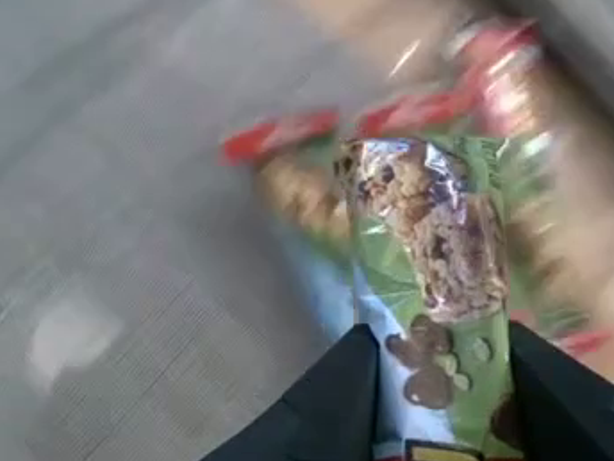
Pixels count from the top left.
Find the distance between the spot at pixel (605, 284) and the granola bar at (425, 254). Approximately 0.187m.
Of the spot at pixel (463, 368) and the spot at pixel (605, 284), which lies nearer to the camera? Pretty sure it's the spot at pixel (463, 368).
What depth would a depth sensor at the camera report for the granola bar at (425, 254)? Looks like 0.090m.
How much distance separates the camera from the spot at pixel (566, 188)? It's roughly 0.244m from the lens.
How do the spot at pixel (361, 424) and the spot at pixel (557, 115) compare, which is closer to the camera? The spot at pixel (361, 424) is nearer.
